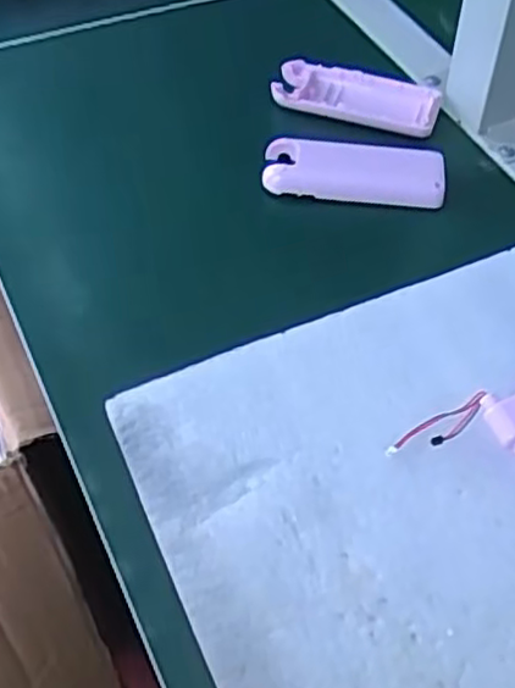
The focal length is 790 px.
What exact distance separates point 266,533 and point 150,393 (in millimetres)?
89

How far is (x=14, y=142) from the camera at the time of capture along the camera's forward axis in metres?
0.548

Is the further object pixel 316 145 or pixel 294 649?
pixel 316 145

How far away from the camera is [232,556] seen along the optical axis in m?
0.325

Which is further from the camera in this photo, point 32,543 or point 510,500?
point 32,543

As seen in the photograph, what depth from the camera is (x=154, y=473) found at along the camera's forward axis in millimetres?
354

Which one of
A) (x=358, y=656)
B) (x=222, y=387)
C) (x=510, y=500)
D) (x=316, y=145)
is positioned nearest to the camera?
(x=358, y=656)

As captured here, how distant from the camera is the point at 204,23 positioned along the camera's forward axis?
624 mm

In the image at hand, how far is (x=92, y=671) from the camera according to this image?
1.676 ft

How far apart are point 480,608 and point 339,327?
0.148m

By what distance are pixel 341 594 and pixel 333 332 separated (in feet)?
0.428

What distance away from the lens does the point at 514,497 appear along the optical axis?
13.12 inches

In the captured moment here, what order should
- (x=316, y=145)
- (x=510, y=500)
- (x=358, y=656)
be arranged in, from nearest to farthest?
(x=358, y=656), (x=510, y=500), (x=316, y=145)

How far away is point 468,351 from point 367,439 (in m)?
0.072

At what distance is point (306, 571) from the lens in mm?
319

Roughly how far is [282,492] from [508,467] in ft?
0.325

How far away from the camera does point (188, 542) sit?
0.332 metres

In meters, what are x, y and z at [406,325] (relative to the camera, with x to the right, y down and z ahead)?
(0.074, -0.009, 0.388)

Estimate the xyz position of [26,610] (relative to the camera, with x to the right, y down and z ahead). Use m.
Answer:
(-0.135, 0.157, 0.485)

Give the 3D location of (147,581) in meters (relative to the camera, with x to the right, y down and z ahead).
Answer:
(-0.046, 0.100, 0.340)

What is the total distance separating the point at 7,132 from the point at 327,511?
1.187ft

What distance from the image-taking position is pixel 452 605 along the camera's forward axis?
30.9cm

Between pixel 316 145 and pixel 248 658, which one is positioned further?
pixel 316 145
